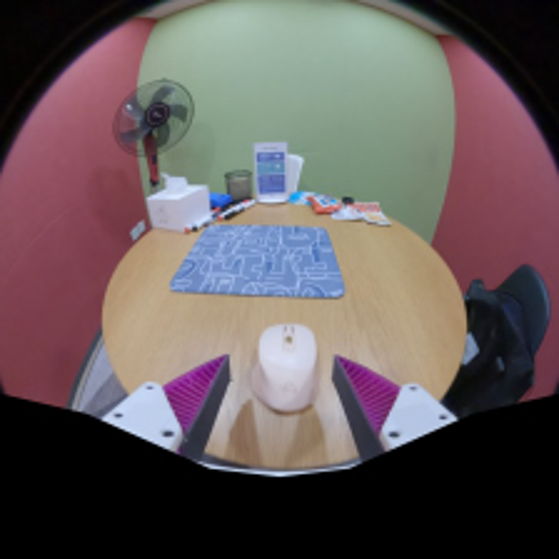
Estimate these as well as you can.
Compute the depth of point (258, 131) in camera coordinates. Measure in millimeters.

It's about 1149 mm away.

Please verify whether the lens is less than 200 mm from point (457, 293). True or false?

False

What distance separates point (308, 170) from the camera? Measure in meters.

Looks like 1.313 m.

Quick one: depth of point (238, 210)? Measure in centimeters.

Approximately 59.9 cm.

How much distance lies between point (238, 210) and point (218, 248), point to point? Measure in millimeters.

roughly 203 mm

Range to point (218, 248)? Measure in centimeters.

Somewhere near 44.5 cm.

